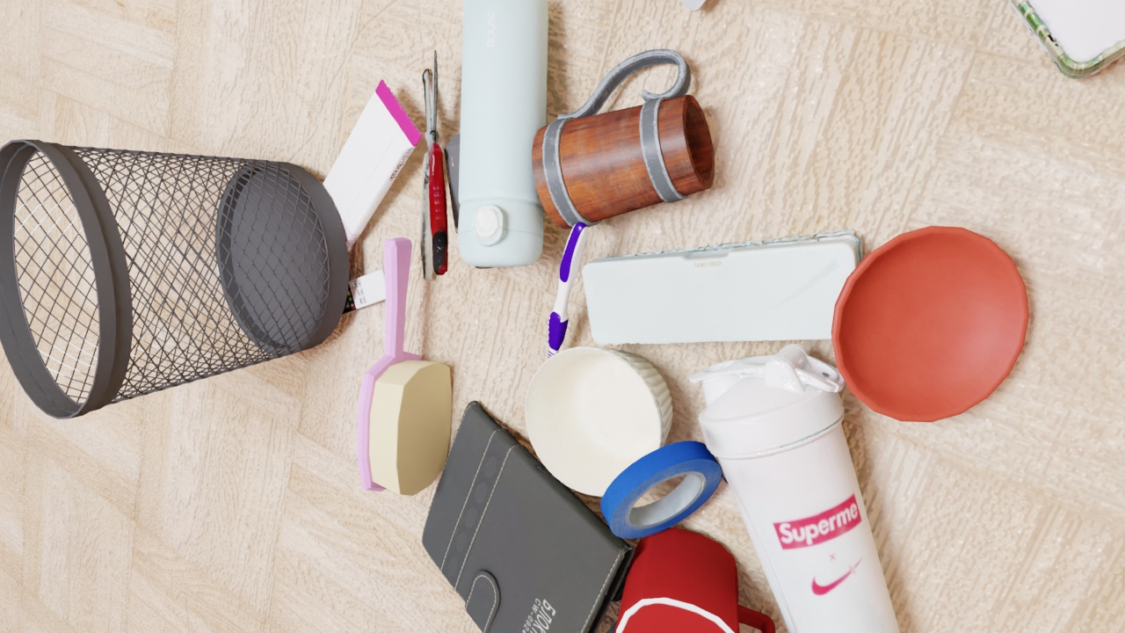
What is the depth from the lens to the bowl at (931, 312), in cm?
50.2
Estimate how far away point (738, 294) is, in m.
0.543
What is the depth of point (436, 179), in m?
0.671
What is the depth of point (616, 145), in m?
0.542
